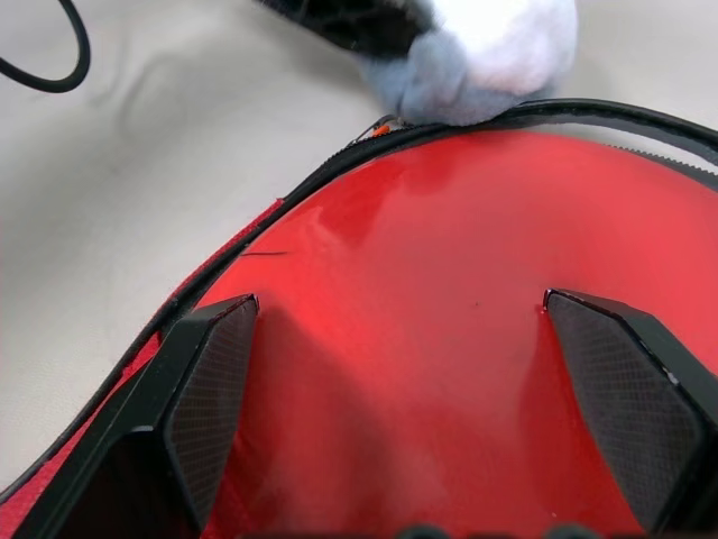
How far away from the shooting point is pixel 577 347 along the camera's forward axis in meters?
0.09

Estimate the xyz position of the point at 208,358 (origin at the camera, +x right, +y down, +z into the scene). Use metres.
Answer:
(-0.024, 0.015, 0.074)

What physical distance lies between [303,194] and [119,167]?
88 millimetres

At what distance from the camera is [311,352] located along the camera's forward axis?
103 millimetres

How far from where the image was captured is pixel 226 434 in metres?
0.08

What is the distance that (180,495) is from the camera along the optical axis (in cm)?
6.3

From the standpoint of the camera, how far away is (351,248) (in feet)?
0.38

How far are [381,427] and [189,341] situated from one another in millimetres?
45

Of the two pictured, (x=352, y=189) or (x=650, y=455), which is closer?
(x=650, y=455)

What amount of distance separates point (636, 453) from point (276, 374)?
70 mm

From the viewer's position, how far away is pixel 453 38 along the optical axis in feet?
0.40

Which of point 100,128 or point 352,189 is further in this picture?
point 100,128

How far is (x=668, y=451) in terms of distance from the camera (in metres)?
0.06

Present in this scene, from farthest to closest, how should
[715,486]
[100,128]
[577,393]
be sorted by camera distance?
[100,128] → [577,393] → [715,486]

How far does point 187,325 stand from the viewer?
7.8 cm

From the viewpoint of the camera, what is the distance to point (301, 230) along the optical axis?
0.390 ft

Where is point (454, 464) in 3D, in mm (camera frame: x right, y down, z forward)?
(21, 39, 89)

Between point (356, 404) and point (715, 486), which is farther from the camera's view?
point (356, 404)

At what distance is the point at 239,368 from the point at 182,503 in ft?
0.09

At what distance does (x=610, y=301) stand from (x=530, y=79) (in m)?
0.07

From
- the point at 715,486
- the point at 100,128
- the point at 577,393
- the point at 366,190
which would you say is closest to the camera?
the point at 715,486

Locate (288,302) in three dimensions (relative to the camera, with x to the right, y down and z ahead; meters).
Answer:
(-0.016, 0.008, 0.109)

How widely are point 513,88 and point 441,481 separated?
108 millimetres
